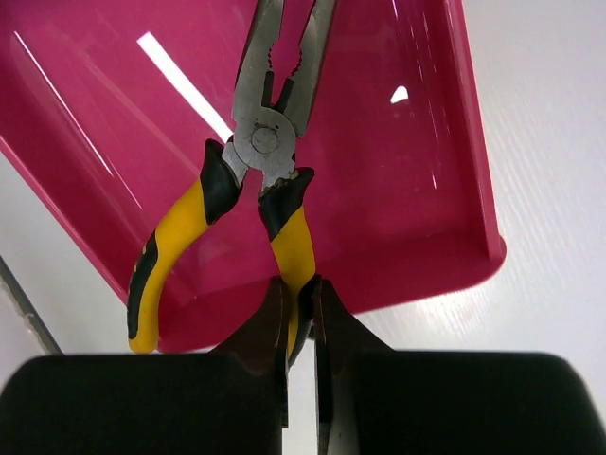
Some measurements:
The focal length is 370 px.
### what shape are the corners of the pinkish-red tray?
they're rounded.

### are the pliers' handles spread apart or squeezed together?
spread apart

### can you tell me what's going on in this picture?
a black gripper is holding a hand tool with yellow and black handles over a shiny pinkish-red tray on a pale surface.

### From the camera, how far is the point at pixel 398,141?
0.238 metres

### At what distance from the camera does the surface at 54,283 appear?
0.337 metres

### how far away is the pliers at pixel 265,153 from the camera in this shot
0.122 metres

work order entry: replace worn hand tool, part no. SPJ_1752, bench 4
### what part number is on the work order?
SPJ_1752

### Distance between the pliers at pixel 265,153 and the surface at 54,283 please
0.315 metres

